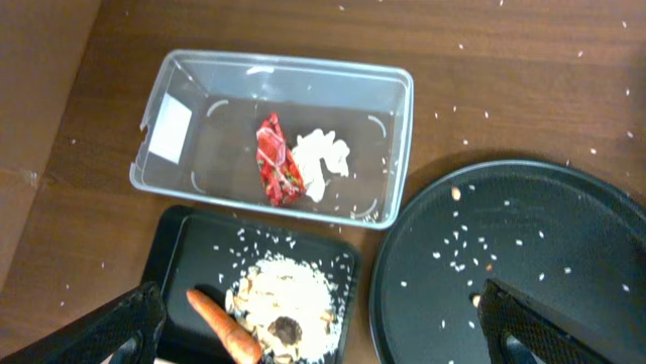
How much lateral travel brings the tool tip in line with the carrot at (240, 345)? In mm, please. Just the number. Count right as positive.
-99
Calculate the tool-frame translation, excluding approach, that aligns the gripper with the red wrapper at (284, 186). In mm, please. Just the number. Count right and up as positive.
[-54, -132]
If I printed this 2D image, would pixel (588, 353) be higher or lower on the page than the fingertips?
lower
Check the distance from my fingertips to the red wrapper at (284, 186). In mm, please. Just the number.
362
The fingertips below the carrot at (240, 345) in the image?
no
